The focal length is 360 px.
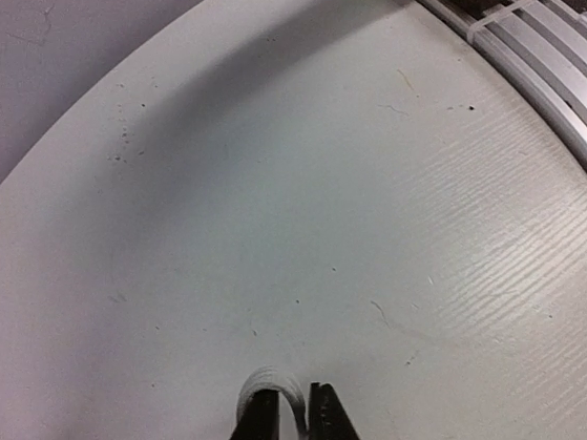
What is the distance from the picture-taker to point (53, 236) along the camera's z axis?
1.043 feet

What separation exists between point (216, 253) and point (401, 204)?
12.2cm

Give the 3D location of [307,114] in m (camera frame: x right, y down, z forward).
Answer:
(0.009, -0.074, 0.243)

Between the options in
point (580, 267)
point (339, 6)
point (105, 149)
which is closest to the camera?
point (580, 267)

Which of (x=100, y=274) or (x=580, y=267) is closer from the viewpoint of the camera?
(x=580, y=267)

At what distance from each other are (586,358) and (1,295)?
55.3 cm

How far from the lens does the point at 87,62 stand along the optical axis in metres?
0.373

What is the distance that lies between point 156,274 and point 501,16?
0.315 meters

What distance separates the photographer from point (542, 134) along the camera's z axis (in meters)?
0.177

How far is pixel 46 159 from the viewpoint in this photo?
37.4cm

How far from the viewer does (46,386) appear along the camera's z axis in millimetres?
260

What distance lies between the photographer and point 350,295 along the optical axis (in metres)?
0.193

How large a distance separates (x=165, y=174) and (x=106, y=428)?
212 mm

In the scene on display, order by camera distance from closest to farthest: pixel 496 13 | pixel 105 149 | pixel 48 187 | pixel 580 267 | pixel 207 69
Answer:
pixel 580 267 < pixel 496 13 < pixel 207 69 < pixel 105 149 < pixel 48 187

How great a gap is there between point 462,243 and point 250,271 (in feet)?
0.416

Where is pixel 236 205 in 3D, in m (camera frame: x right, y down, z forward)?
(-0.038, -0.010, 0.240)

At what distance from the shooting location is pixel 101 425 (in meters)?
0.225

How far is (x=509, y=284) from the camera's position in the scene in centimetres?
16.3

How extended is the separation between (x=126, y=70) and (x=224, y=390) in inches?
13.98

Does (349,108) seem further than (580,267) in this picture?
Yes

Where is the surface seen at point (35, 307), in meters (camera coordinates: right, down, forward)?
(-0.268, 0.091, 0.298)

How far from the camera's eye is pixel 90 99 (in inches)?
14.74

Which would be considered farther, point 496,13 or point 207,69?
point 207,69
